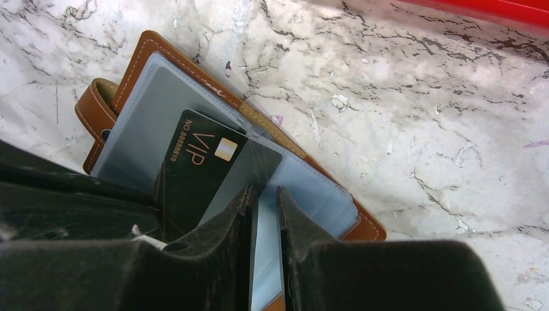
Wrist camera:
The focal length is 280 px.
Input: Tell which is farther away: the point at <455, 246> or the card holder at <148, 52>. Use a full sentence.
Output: Comparing the card holder at <148, 52> and the point at <455, 246>, the more distant object is the card holder at <148, 52>.
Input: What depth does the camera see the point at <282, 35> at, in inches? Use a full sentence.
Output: The camera sees the point at <282, 35> at a depth of 5.3 inches.
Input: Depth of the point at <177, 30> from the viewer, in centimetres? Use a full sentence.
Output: The depth of the point at <177, 30> is 15.3 centimetres.
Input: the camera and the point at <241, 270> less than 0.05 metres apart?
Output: No.
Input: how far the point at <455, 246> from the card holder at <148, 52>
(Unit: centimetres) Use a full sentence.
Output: The real-world distance between the point at <455, 246> and the card holder at <148, 52> is approximately 15.1 centimetres.
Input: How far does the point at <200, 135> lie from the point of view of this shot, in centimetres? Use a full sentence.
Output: The point at <200, 135> sits 14.0 centimetres from the camera.
